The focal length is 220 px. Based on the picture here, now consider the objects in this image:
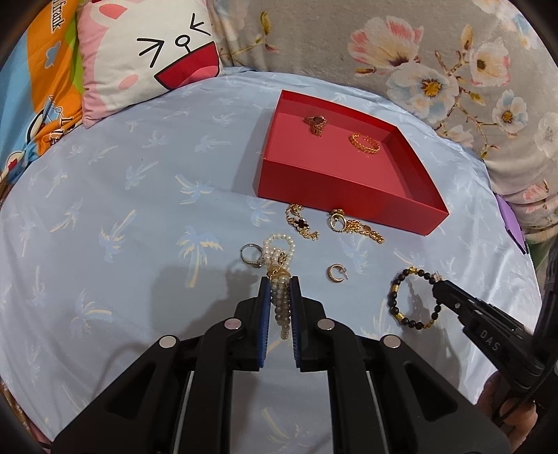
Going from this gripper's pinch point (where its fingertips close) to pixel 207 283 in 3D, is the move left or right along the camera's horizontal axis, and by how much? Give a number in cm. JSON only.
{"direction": "left", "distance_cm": 5.8}

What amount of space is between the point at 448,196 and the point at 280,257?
1.317ft

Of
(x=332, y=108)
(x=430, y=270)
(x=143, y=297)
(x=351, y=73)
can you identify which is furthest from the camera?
(x=351, y=73)

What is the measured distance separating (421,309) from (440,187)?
0.966ft

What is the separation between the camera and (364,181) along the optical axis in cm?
28.8

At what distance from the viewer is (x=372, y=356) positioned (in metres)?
0.064

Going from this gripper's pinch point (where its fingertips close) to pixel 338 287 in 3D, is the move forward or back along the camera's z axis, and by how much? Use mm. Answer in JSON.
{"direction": "forward", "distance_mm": 54}

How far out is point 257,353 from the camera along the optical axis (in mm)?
69

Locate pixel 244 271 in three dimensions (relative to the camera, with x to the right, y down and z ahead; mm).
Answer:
(-29, 38, 177)

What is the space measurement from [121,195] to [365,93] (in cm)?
59.9

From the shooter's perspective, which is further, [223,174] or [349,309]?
[223,174]

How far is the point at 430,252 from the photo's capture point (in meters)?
0.237

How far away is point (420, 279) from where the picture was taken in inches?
8.16

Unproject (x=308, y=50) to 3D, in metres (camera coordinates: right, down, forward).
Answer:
(0.076, -0.462, 0.419)

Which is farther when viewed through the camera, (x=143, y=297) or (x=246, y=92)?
(x=246, y=92)

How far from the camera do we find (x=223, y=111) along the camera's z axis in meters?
0.338

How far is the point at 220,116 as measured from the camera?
0.325m

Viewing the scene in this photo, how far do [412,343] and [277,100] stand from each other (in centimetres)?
47.0

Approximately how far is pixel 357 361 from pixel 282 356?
4.00 inches

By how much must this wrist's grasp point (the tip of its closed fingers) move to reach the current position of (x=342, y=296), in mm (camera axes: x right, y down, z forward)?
(57, 28, 49)

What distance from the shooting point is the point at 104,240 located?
0.518 feet

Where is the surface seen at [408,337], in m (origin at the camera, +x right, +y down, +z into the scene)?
(0.127, 0.108, 0.163)

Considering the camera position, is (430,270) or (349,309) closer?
(349,309)

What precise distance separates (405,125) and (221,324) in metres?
0.582

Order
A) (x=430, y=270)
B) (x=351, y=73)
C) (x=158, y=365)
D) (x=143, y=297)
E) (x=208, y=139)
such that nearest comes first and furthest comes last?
(x=158, y=365) < (x=143, y=297) < (x=430, y=270) < (x=208, y=139) < (x=351, y=73)

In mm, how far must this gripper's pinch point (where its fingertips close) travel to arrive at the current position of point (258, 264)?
53

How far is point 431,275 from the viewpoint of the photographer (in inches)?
8.42
